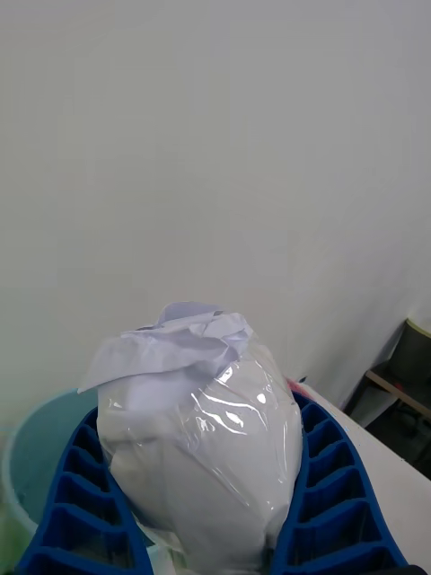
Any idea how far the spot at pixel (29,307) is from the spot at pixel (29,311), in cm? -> The distance is about 0.4 centimeters.
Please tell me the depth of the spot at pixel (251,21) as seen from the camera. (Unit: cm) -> It's 38.5 centimeters away.
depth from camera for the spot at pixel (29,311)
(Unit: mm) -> Approximately 353 millimeters.
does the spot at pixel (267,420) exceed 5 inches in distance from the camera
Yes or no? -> no
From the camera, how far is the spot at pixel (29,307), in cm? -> Its depth is about 35.2 centimeters.
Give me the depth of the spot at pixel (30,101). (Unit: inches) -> About 11.2 inches from the camera.
